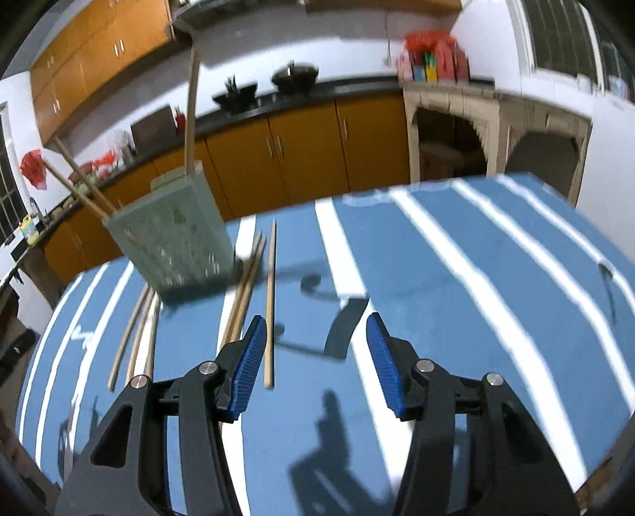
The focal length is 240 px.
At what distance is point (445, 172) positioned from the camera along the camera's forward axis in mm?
997

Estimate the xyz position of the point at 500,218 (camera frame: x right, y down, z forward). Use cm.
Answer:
(28.3, -6.0, 29.8)

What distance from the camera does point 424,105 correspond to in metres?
0.930

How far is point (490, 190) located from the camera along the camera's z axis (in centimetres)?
36.7

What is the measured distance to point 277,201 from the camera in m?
1.489

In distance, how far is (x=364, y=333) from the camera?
0.211 meters

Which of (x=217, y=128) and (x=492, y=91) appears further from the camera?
(x=217, y=128)

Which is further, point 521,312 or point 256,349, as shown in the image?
point 521,312

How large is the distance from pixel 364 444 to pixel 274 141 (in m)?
1.387

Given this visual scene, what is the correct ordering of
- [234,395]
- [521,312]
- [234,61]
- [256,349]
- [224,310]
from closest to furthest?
[234,395]
[256,349]
[521,312]
[224,310]
[234,61]

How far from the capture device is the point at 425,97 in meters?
0.889

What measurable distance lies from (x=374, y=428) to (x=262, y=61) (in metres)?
2.015

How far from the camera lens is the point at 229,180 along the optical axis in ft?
4.442

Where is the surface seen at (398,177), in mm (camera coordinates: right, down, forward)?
(527, -520, 1468)

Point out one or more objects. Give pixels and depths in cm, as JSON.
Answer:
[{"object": "holder", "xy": [175, 238], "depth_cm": 23.3}]

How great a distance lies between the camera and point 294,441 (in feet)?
0.473

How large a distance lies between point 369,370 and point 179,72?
216.4cm

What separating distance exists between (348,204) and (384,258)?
0.146 m
